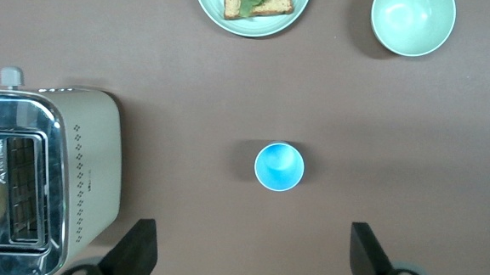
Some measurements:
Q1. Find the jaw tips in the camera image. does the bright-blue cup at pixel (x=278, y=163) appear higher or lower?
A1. higher

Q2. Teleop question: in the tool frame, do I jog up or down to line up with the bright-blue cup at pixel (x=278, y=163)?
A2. down

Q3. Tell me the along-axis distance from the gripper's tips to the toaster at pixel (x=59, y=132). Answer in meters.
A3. 0.252

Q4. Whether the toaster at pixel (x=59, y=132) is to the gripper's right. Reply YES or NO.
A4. NO

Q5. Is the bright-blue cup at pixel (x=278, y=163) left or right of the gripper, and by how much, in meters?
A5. 0.016 right

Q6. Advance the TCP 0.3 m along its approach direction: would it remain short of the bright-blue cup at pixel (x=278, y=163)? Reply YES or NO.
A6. YES

